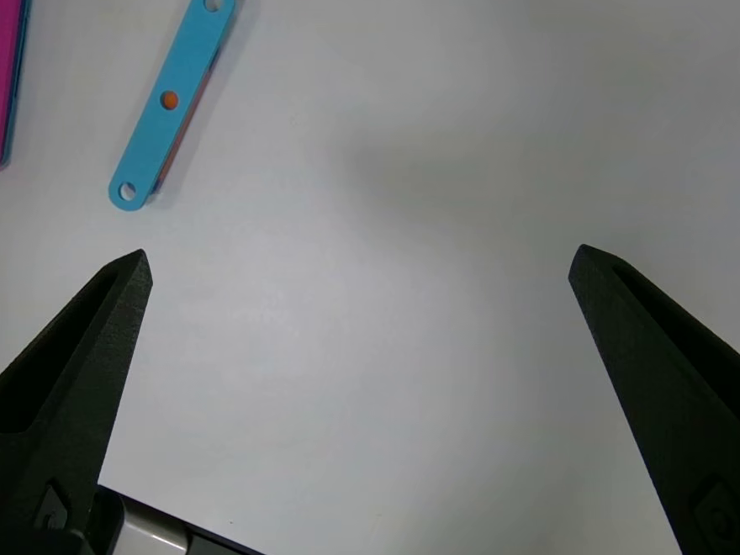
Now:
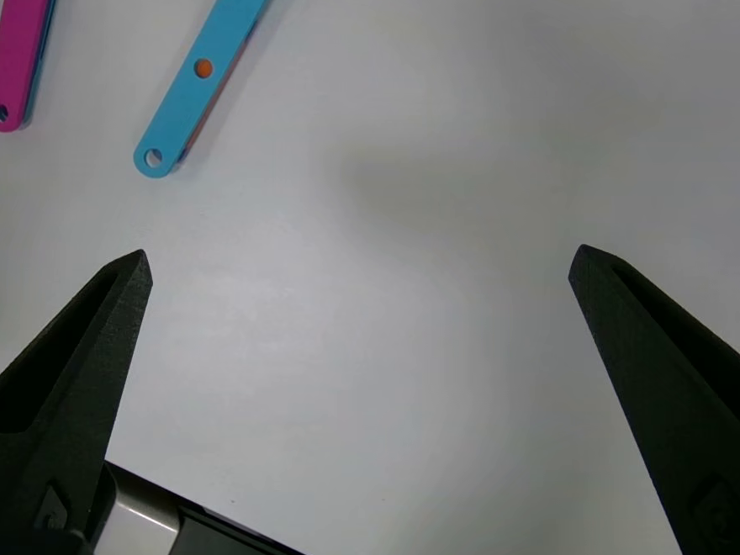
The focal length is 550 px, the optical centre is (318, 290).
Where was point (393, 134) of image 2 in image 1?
[362, 152]
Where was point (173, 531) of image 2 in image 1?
[182, 548]
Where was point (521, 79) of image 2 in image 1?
[486, 88]
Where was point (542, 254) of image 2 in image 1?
[520, 262]
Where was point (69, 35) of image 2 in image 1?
[39, 76]
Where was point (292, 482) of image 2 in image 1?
[286, 499]
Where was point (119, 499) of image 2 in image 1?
[128, 520]
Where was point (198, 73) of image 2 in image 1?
[165, 105]
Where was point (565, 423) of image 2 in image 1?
[555, 429]
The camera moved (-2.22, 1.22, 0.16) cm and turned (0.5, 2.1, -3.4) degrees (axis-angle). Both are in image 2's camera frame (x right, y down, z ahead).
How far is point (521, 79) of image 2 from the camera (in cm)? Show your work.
Match in image 1: (486, 88)
Lens distortion: small
Corrected for the turn = (486, 88) rotated by (-0.5, -2.1, 3.4) degrees = (475, 105)
Disparity in x = 475 - 521 = -46 px
Pixels from centre = 475 - 318 = 157 px
Depth = (focal length * move right - pixels from centre * move ahead) / disparity = (550 * (-2.22) - 157 * 0.16) / (-46) = (-1221 - 25.12) / (-46) = -1246.12 / (-46) = 27.1 cm
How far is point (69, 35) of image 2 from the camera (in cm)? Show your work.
Match in image 1: (39, 76)
Lens distortion: small
Corrected for the turn = (39, 76) rotated by (-0.5, -2.1, 3.4) degrees = (28, 60)
Disparity in x = 28 - 69 = -41 px
Pixels from centre = 28 - 318 = -290 px
Depth = (focal length * move right - pixels from centre * move ahead) / disparity = (550 * (-2.22) - (-290) * 0.16) / (-41) = (-1221 - (-46.4)) / (-41) = -1174.6 / (-41) = 28.6 cm
